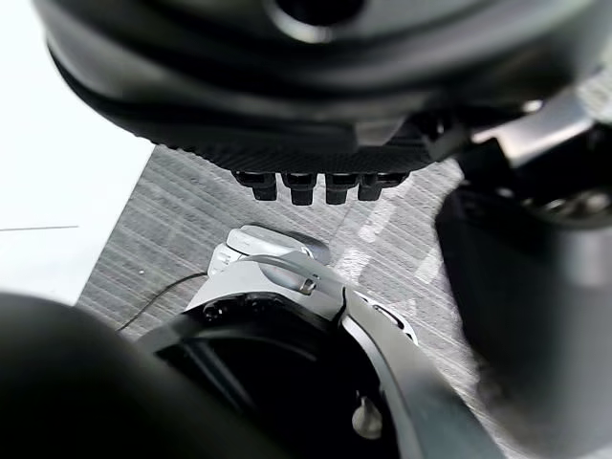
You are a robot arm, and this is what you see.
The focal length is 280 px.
> Does the point at column 76, row 331 lie beyond 4.3cm of the camera? Yes or no?
Yes
> Find the distance between the point at column 128, row 311 and the camera.
80.5cm
> If I'm looking through this camera, how far away is the point at column 67, row 324?
7.7cm
> The point at column 267, row 33 or the point at column 532, row 299, which one's closer?
The point at column 267, row 33
> Can you estimate how far the point at column 532, row 299 is from the point at column 553, row 278?
0.9cm
> How far off is the point at column 553, row 278 from whoever took this picture?
6.6cm
> Range to the point at column 175, row 409?
7.1cm
